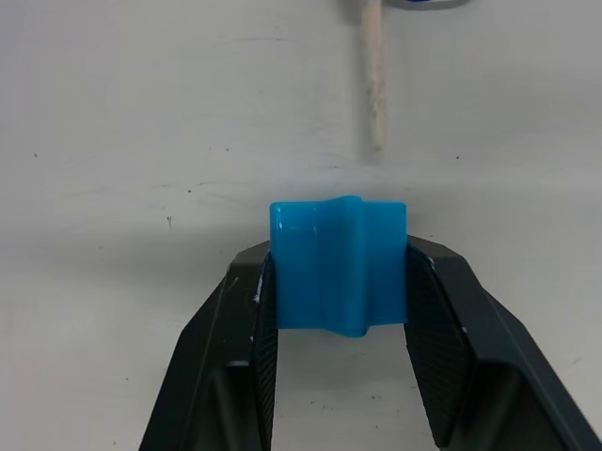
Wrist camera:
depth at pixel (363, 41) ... 10.3 cm
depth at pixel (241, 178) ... 10.8 cm
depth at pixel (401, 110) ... 10.3 cm
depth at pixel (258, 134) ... 10.8 cm
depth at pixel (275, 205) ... 8.7 cm
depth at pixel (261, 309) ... 6.9 cm
